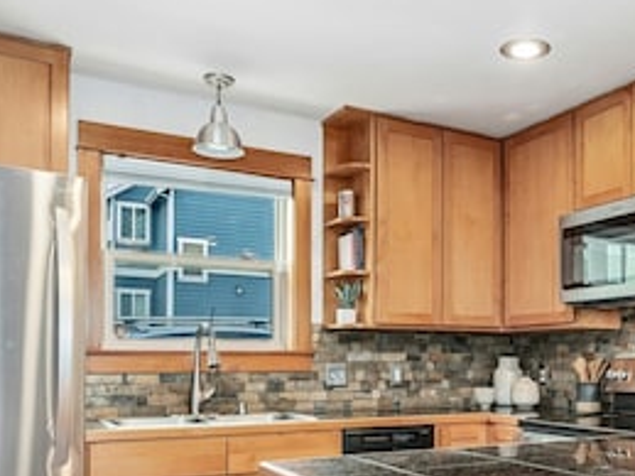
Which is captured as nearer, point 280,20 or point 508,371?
point 280,20

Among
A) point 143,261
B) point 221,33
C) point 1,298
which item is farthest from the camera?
point 143,261

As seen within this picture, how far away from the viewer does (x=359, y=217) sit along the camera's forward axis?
12.6ft

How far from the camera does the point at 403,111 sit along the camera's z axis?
12.5 feet

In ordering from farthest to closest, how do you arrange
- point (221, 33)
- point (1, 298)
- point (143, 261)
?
1. point (143, 261)
2. point (221, 33)
3. point (1, 298)

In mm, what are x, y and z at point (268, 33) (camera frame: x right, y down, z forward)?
(-153, -747, 3021)

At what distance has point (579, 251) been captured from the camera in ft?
11.1

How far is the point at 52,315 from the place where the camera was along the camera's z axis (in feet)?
8.64

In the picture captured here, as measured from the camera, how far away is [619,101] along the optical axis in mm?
3258

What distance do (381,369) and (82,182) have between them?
75.1 inches

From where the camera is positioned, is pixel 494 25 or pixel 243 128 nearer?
pixel 494 25

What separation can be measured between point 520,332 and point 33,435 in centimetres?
251

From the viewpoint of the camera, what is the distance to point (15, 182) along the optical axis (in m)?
2.65

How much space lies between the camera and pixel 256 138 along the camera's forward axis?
12.9 feet

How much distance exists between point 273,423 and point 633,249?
172 cm

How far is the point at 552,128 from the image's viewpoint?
3.71m

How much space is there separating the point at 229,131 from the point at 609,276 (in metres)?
1.73

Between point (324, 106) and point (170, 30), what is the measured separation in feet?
3.09

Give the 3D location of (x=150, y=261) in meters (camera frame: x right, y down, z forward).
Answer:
(-0.75, 0.13, 3.75)

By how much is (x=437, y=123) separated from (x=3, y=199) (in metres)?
2.13

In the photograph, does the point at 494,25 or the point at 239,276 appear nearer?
the point at 494,25

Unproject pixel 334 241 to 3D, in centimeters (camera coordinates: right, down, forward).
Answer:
(11, 3, 402)

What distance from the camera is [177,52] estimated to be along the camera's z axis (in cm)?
328
